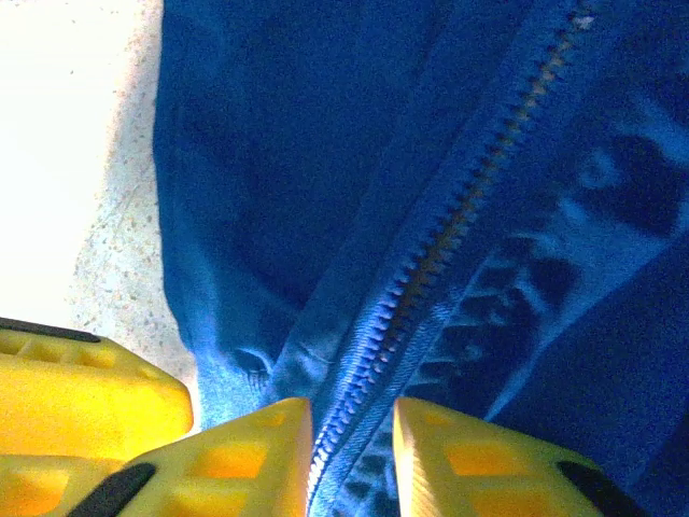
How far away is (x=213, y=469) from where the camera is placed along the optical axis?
7.1 centimetres

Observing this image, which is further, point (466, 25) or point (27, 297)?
point (27, 297)

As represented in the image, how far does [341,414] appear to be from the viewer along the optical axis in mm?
112

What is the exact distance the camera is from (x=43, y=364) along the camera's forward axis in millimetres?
110

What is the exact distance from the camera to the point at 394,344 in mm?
104

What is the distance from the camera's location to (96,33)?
21.3 centimetres

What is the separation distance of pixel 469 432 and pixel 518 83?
0.227ft

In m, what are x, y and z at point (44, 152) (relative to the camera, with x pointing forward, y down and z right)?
(0.257, -0.068, -0.186)

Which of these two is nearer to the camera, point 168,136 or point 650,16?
point 650,16

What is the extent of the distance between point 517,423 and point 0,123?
365 millimetres

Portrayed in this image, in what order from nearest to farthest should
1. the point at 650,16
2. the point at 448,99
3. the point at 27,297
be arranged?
the point at 650,16 → the point at 448,99 → the point at 27,297

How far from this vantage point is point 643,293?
0.07m

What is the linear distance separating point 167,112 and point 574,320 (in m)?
0.14

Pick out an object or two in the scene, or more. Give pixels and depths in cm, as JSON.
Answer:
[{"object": "zipper", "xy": [451, 232], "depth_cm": 9.6}]

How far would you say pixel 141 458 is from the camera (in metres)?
0.07

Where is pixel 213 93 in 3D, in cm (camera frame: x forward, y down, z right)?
(13.2, -5.3, -4.2)

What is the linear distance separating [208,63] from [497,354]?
0.393 feet

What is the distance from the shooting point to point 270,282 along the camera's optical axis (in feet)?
0.42
